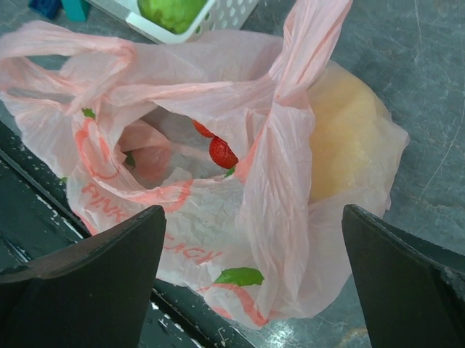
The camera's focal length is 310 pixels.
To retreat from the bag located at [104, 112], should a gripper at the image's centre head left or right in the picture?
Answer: right
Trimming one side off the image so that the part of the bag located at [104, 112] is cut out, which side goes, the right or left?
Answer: left
